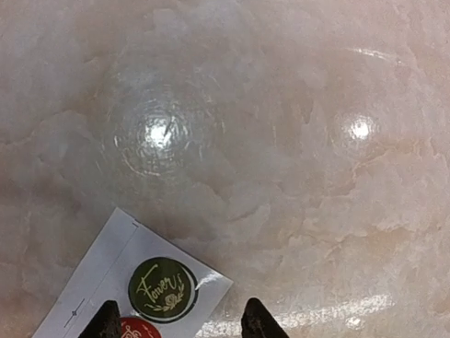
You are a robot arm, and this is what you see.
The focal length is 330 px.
The correct sideways move for the gripper to line up with the paper at column 124, row 244 is to the left.
Going from the small green round sticker at column 163, row 292 to the paper at column 124, row 244 in camera left/right, up/down and forward/back terms: 1.8 cm left, 2.3 cm up and 0.3 cm forward.
